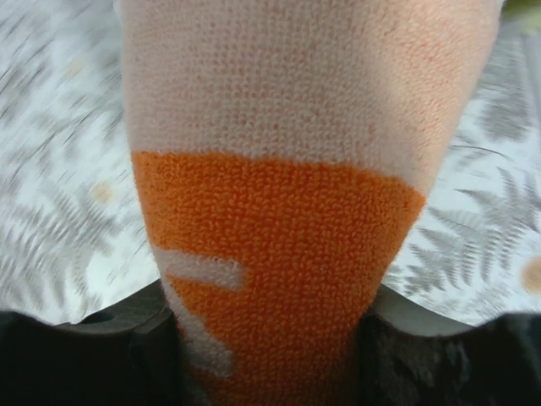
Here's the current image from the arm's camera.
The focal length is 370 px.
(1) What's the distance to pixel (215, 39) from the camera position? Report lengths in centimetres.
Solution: 6.6 cm.
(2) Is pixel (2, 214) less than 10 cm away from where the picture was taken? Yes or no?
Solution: No.
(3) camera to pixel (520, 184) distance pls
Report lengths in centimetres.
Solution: 33.3 cm.
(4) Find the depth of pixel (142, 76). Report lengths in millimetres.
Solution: 75 mm.
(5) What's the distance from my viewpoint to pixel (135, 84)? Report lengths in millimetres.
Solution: 77 mm.
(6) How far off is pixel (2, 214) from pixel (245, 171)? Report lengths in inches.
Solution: 12.3 in.
